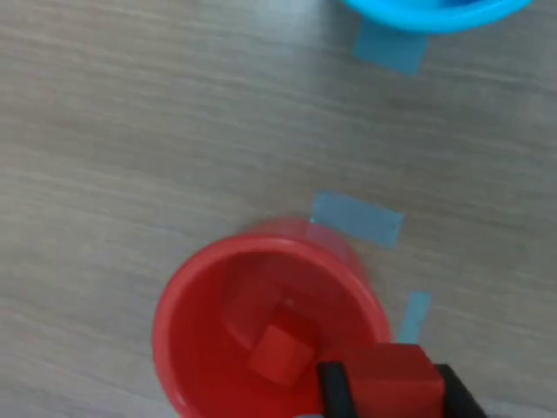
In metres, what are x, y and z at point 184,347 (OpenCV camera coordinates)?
(-0.040, 0.059, 0.229)

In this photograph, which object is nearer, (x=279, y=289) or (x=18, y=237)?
(x=279, y=289)

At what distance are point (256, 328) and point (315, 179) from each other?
8.4 centimetres

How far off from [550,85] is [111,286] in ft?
0.789

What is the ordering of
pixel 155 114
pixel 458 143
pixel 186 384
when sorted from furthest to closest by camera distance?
pixel 155 114
pixel 458 143
pixel 186 384

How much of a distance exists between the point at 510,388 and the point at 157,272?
0.628 feet

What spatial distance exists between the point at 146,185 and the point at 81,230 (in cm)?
4.6

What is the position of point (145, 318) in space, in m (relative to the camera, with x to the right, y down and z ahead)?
(-0.073, 0.060, 0.295)

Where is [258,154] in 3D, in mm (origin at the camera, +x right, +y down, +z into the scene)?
(-9, -28, 267)

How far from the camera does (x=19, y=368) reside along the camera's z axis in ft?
1.035

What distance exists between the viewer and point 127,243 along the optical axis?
0.946ft

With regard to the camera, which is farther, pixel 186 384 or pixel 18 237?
pixel 18 237

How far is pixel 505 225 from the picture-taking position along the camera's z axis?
25.4cm

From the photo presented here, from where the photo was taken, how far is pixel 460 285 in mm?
264

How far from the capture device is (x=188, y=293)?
0.216m

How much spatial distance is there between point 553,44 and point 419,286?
0.411 ft

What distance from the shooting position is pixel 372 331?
197 millimetres

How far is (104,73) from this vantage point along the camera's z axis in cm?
27.2

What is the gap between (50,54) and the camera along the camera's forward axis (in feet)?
0.900

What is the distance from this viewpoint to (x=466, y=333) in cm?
26.8

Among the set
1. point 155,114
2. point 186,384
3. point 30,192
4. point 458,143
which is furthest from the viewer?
point 30,192

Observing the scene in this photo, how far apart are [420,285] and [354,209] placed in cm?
5.0

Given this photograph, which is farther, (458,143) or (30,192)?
(30,192)
